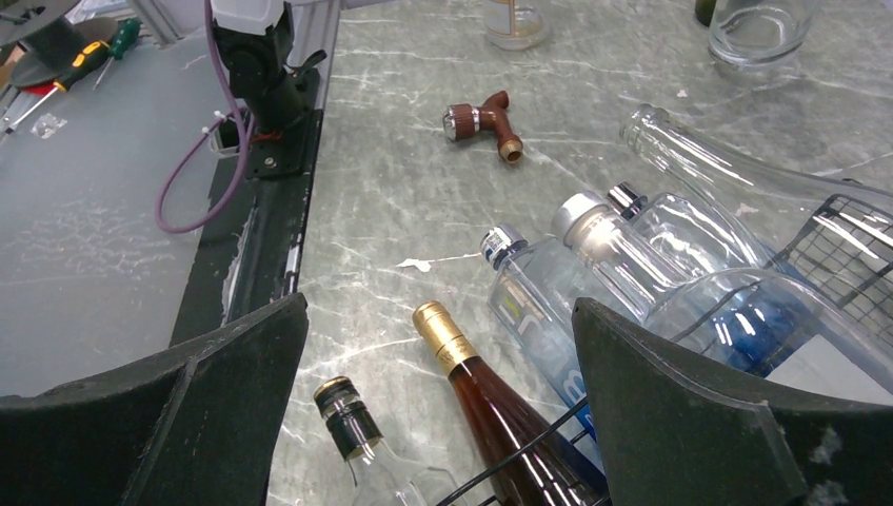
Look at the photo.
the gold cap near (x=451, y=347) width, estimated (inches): 1.0
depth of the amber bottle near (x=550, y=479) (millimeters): 275
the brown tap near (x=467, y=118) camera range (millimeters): 504
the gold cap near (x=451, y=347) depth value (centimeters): 34.2
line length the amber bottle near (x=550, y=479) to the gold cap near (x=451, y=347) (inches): 4.4
